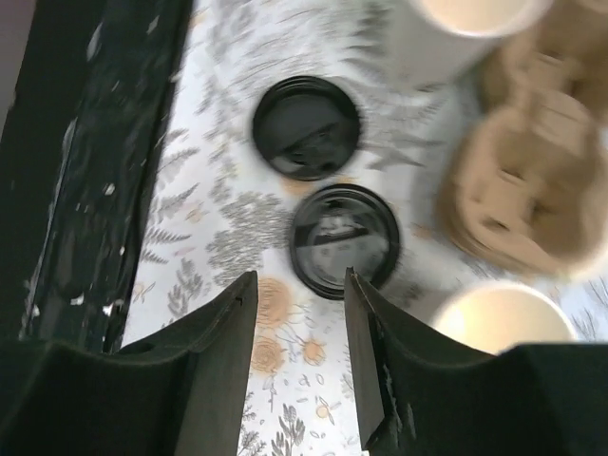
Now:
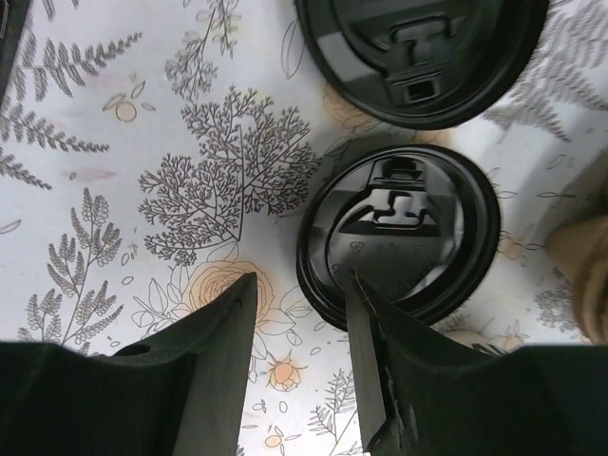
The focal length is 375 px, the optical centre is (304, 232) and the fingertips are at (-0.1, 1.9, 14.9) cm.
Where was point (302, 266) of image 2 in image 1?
[298, 270]
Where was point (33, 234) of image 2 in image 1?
[160, 288]
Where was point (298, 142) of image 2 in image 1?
[278, 208]
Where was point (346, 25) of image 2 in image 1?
[281, 151]
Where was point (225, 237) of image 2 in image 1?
[255, 267]
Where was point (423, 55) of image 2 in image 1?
[321, 151]
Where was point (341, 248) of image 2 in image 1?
[317, 255]
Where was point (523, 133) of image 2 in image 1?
[394, 169]
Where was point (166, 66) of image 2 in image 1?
[210, 193]
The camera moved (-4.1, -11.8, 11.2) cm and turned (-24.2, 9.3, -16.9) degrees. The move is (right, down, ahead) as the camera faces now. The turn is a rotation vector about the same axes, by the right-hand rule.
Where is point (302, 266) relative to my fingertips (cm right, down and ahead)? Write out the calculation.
Same point in image 1: (298, 270)
Lens distortion: small
Corrected for the turn = (298, 270) rotated by (24.2, -9.3, 16.9) degrees = (248, 95)
Disparity in y = 95 − 266 = -171 px
Pixels from centre = 95 − 232 = -137 px
Depth = (focal length × move down − pixels from centre × move ahead) ÷ disparity = (375 × (-11.8) − (-137) × 11.2) ÷ (-171) = (-4425 − (-1534.4)) ÷ (-171) = -2890.6 ÷ (-171) = 16.9 cm
Right of the camera = (x − centre x) × depth ÷ focal length = (302 − 304) × 16.9 ÷ 375 = -0.1 cm
Down from the camera = (y − centre y) × depth ÷ focal length = (266 − 232) × 16.9 ÷ 375 = 1.5 cm
Offset = (right, down, depth) − fingertips = (-0.1, 1.5, 16.9) − (-0.1, 1.9, 14.9) = (0.0, -0.4, 2.0) cm
Would closing now pinch that exact spot? no
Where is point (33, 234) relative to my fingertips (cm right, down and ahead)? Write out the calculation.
Same point in image 1: (160, 288)
Lens distortion: small
Corrected for the turn = (160, 288) rotated by (24.2, -9.3, 16.9) degrees = (88, 64)
Disparity in y = 64 − 234 = -170 px
Pixels from centre = 64 − 232 = -168 px
Depth = (focal length × move down − pixels from centre × move ahead) ÷ disparity = (375 × (-11.8) − (-168) × 11.2) ÷ (-170) = (-4425 − (-1881.6)) ÷ (-170) = -2543.4 ÷ (-170) = 15.0 cm
Right of the camera = (x − centre x) × depth ÷ focal length = (33 − 304) × 15.0 ÷ 375 = -10.8 cm
Down from the camera = (y − centre y) × depth ÷ focal length = (234 − 232) × 15.0 ÷ 375 = 0.1 cm
Offset = (right, down, depth) − fingertips = (-10.8, 0.1, 15.0) − (-0.1, 1.9, 14.9) = (-10.7, -1.8, 0.1) cm
Would closing now pinch that exact spot? no
